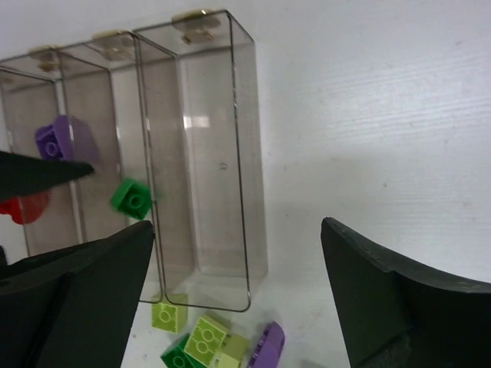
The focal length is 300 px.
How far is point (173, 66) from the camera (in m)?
0.293
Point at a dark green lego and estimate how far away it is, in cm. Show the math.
Pixel: (132, 199)
Endpoints: (125, 214), (140, 183)
Apparent size = sqrt((140 - 125)**2 + (214 - 183)**2) = 34 px
True size ~ 3.5 cm
Distance from the camera = focal length * true size / apparent size = 300 * 3.5 / 34 = 30.9 cm
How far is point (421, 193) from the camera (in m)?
0.242
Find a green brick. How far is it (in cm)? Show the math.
Pixel: (209, 333)
Endpoints: (192, 332), (220, 348)
Apparent size = sqrt((220 - 192)**2 + (348 - 332)**2) = 32 px
True size ~ 3.2 cm
Distance from the camera = focal length * true size / apparent size = 300 * 3.2 / 32 = 30.0 cm
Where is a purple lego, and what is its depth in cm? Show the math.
Pixel: (266, 354)
Endpoints: (258, 343), (281, 353)
Apparent size = sqrt((281 - 258)**2 + (353 - 343)**2) = 25 px
True size ~ 2.2 cm
Distance from the camera = focal length * true size / apparent size = 300 * 2.2 / 25 = 26.4 cm
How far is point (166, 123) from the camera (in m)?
0.279
